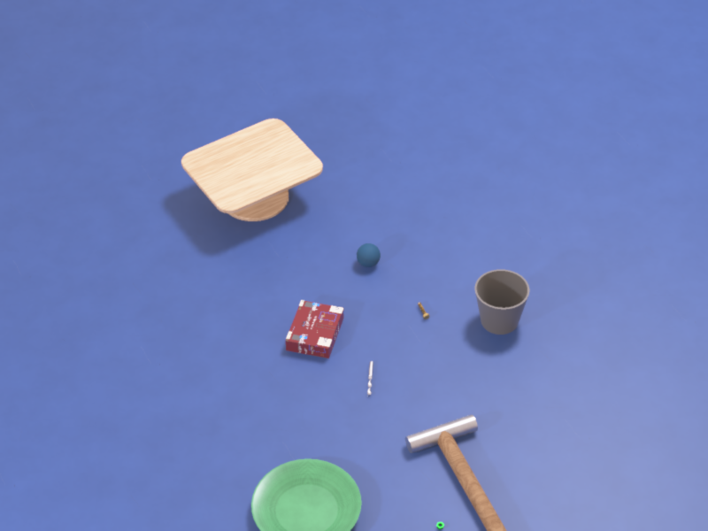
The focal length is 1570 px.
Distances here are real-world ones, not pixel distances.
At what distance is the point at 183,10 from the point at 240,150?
55.2cm

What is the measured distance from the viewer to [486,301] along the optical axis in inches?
101.44

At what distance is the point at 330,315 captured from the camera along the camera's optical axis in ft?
8.39

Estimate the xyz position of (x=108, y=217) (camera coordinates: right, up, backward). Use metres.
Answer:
(-0.432, 0.085, -2.762)

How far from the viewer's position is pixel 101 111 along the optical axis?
2962 millimetres

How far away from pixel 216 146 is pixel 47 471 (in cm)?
68.4

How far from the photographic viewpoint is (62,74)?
3041 millimetres

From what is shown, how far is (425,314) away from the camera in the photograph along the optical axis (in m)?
2.57

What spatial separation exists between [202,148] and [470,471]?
79.6cm

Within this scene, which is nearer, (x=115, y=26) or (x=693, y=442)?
(x=693, y=442)

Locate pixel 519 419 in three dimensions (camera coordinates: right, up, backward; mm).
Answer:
(256, -238, -2434)

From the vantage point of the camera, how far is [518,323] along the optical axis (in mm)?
2559

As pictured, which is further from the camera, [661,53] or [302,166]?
[661,53]

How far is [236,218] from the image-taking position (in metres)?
2.75

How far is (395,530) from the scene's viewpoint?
2.29 m

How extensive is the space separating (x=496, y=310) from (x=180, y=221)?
607mm

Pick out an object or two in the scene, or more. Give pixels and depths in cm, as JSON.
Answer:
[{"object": "ball", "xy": [368, 255], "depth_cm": 263.7}, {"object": "box", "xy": [314, 329], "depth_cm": 253.5}]

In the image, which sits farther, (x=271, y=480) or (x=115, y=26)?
(x=115, y=26)
